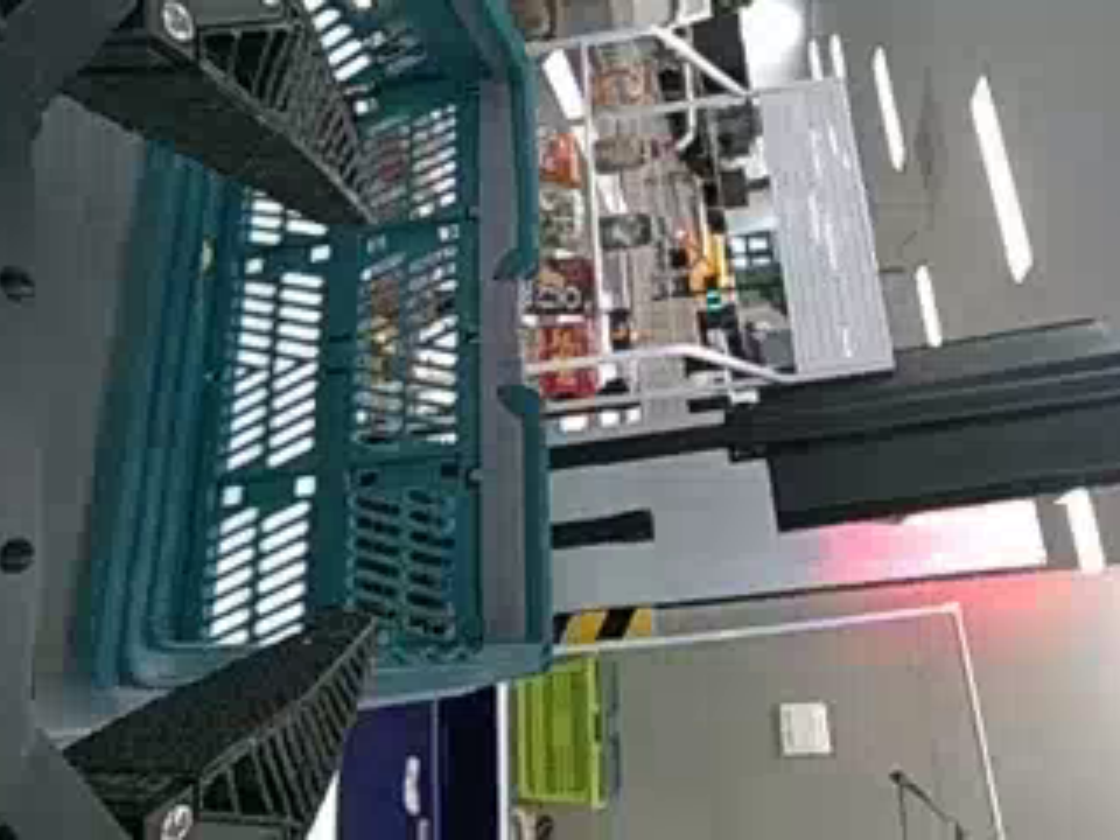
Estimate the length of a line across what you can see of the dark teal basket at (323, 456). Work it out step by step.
Real size: about 24.7 cm
Edge pixels: (120, 351), (519, 351)
Size in pixels = 519 - 120 = 399 px
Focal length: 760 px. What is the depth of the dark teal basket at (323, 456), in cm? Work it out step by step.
Depth = focal length * real size / size in pixels = 760 * 24.7 / 399 = 47.0 cm
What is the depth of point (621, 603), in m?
2.187
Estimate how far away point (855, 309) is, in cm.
156.2
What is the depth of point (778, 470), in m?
1.487
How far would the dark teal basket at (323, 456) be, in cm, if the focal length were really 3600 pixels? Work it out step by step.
Depth = focal length * real size / size in pixels = 3600 * 24.7 / 399 = 222.9 cm
